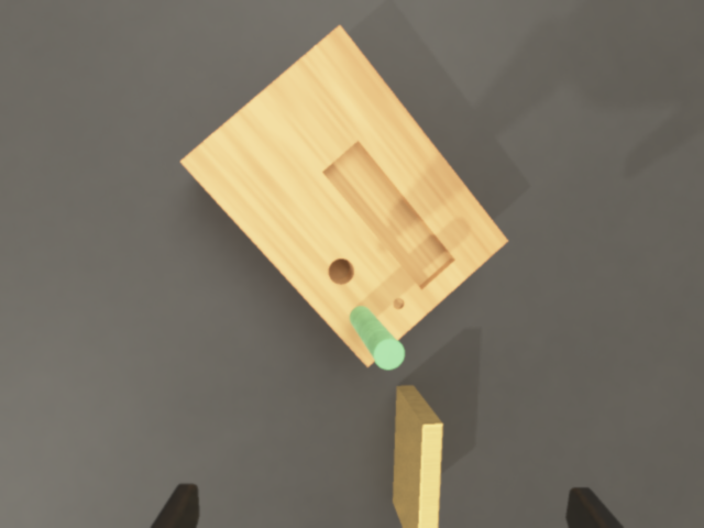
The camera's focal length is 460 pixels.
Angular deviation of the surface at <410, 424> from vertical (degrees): 0
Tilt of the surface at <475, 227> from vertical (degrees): 90
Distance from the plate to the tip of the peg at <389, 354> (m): 0.057
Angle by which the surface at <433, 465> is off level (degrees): 1
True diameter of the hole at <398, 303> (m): 0.005
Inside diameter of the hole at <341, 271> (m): 0.012
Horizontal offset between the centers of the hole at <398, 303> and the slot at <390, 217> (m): 0.040
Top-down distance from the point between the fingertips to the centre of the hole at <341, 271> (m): 0.048
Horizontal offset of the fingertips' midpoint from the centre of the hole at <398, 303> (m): 0.043
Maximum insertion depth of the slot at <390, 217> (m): 0.007
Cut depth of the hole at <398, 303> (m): 0.003
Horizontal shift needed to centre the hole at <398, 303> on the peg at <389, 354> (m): 0.019
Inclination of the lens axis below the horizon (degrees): 79
